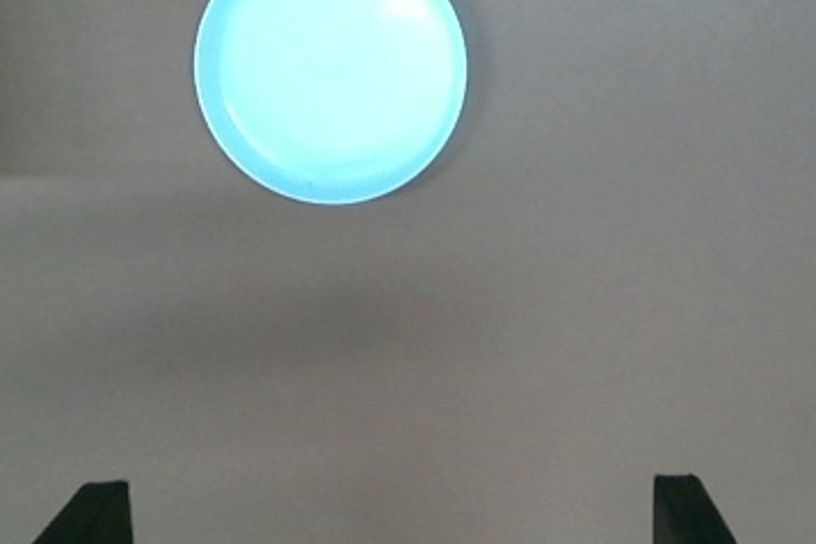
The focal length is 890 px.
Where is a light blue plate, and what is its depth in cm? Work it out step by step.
Pixel: (332, 49)
Edge pixels: (195, 66), (465, 66)
Size in the image = 465 - 195 = 270 px
Physical size ≈ 18.4 cm
Distance = focal length * physical size / size in the image = 890 * 18.4 / 270 = 60.7 cm
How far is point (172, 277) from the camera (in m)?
0.642
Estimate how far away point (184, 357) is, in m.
0.650
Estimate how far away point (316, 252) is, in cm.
63.7
